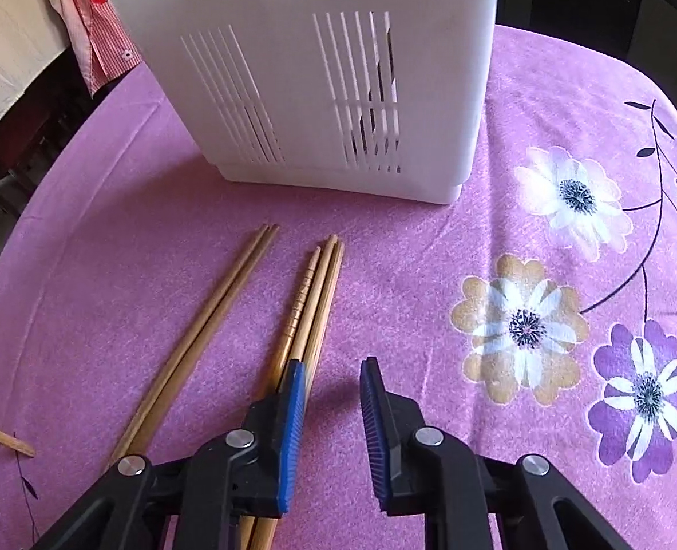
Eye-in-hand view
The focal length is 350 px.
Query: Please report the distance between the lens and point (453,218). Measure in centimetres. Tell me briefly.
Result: Measured from the camera, point (453,218) is 15.9 cm away.
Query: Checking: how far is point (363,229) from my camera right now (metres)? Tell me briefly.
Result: Point (363,229) appears at a camera distance of 0.164 m.
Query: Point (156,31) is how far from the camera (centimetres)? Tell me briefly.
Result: Along the camera's viewing axis, point (156,31) is 9.8 cm out.
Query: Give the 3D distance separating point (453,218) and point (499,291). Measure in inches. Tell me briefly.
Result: The distance of point (453,218) from point (499,291) is about 1.6 in.
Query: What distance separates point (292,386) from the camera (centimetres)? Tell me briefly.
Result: The range from the camera to point (292,386) is 10.4 cm.
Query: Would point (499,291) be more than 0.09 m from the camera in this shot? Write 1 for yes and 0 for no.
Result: 1
